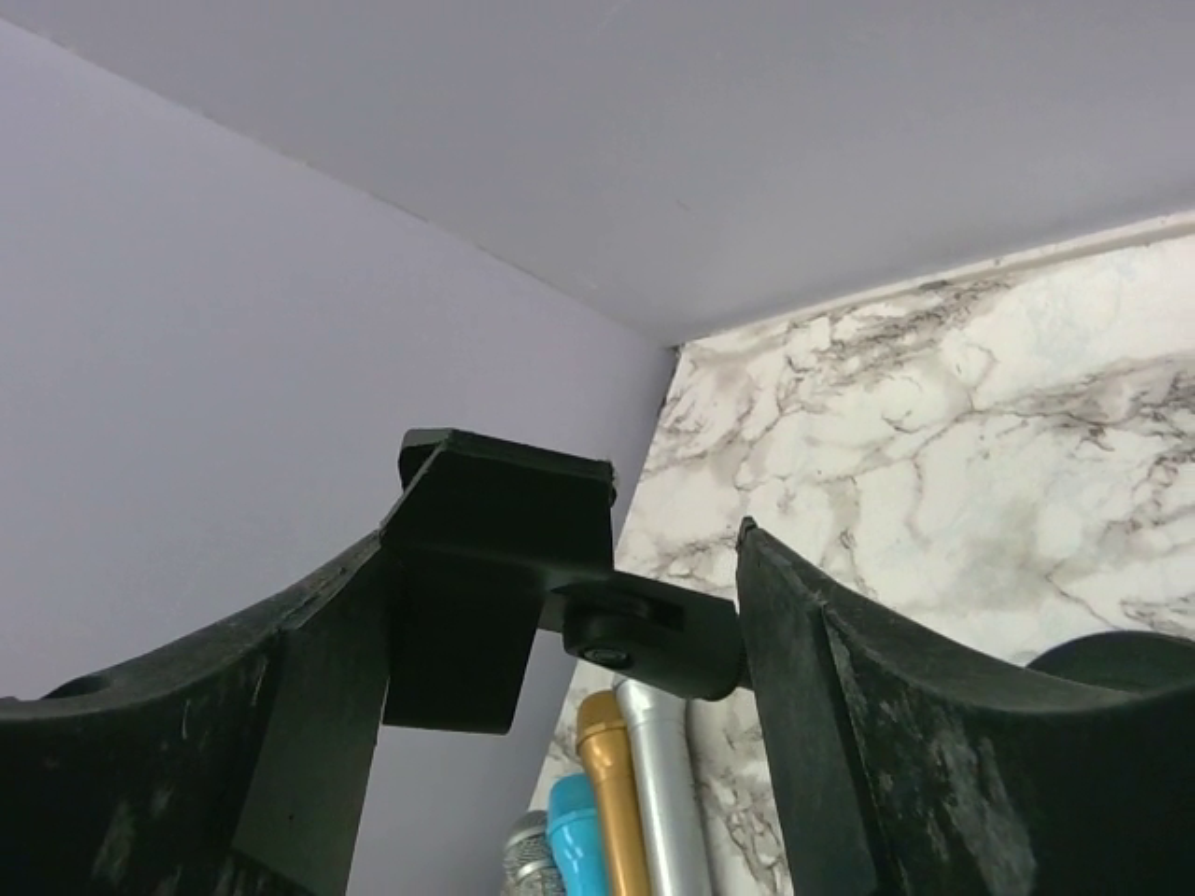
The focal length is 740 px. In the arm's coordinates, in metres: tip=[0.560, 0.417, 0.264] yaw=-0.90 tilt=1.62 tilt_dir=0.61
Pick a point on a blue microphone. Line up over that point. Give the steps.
Blue microphone: pixel (574, 829)
Going straight down, the gripper lands at: (572, 548)
Gap right in the image: about -0.316 m
Gap up in the image: about 0.063 m (measured parallel to the ground, though from here the point appears below the landing spot)
Image right, in the arm's axes = (cos(yaw), sin(yaw)) = (cos(-0.90), sin(-0.90)) = (0.622, -0.783)
Image up, in the arm's axes = (-sin(yaw), cos(yaw)) = (0.783, 0.622)
Move = gap right * image right + gap up * image up = -0.316 * (0.622, -0.783) + 0.063 * (0.783, 0.622) = (-0.147, 0.287) m
Goal = tip + move = (0.560, 0.417) + (-0.147, 0.287) = (0.413, 0.704) m
Length of the move = sqrt((-0.147)^2 + 0.287^2) = 0.322 m
Lined up before moving (within 0.02 m)? 0.322 >= 0.02, so no
